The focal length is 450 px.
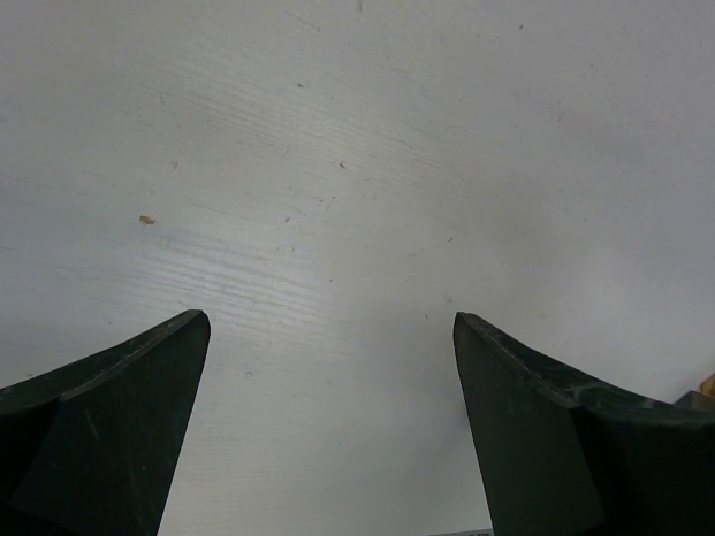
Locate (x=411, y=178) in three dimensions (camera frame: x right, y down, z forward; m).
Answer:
(0.033, -0.054, 0.276)

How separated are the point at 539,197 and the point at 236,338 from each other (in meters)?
0.233

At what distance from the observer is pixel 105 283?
0.701 feet

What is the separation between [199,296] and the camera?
0.237m

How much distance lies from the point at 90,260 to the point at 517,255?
0.276m

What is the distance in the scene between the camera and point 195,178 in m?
0.219

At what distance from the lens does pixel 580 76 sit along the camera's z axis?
31.6cm

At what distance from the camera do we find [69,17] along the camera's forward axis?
7.09 inches

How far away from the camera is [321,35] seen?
8.97 inches

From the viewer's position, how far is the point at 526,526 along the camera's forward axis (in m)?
0.091

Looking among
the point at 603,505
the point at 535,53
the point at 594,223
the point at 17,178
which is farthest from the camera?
the point at 594,223

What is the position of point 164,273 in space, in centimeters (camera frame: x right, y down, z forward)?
(-9.8, 0.3, 22.5)

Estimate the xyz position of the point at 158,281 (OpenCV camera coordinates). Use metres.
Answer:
(-0.101, 0.007, 0.225)

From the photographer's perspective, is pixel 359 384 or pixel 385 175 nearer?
pixel 385 175

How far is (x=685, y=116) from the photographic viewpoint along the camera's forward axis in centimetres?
38.3

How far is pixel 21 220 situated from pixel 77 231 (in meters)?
0.022

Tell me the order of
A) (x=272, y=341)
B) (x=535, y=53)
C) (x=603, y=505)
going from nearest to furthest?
(x=603, y=505), (x=272, y=341), (x=535, y=53)

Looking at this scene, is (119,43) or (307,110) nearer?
(119,43)

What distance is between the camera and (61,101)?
0.186m

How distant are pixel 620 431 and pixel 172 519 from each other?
0.285 metres

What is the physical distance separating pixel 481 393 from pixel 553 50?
26.8cm

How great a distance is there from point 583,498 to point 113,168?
0.699 feet

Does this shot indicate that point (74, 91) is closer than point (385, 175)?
Yes
